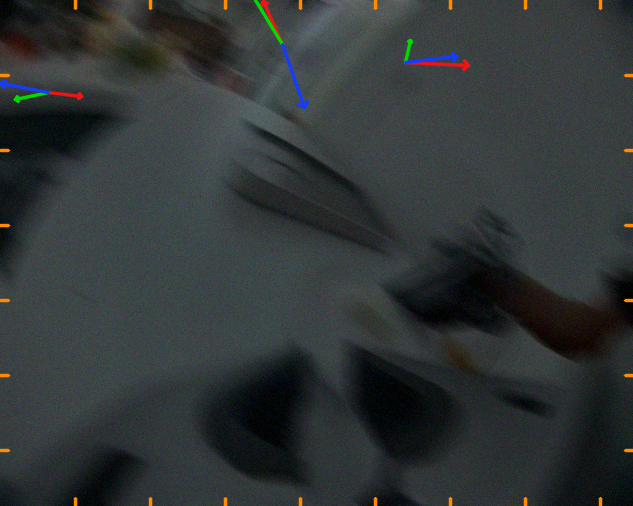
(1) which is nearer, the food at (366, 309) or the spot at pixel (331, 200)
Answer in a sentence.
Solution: The food at (366, 309) is in front.
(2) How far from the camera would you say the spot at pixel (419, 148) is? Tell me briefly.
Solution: 55.1 centimeters or so.
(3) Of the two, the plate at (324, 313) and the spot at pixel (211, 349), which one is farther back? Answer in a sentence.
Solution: The plate at (324, 313), it's more distant.
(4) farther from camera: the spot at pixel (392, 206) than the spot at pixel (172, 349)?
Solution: yes
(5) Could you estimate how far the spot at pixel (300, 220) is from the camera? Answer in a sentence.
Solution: The spot at pixel (300, 220) sits about 22.0 centimeters away.
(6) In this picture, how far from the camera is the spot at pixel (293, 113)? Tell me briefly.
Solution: 154.4 centimeters from the camera.
